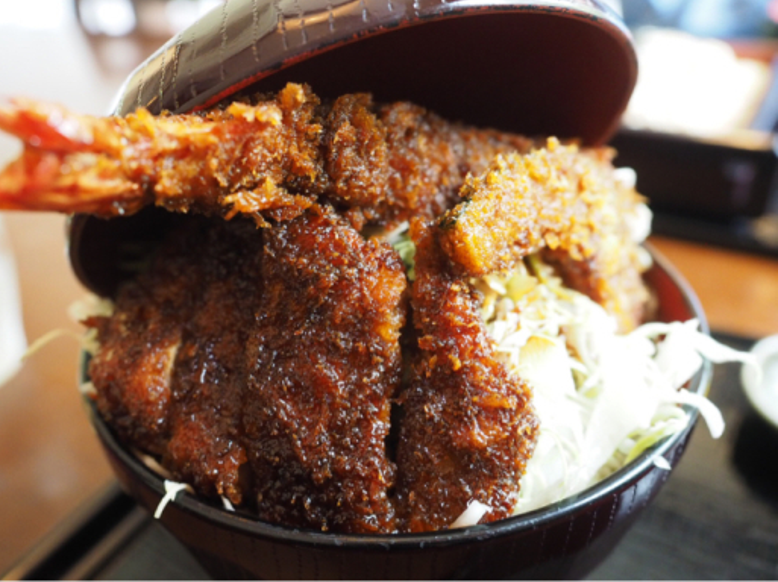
How far is the dark lacquer bowl at <436, 550> from where the picture was taken, in m?
About 0.174 meters.

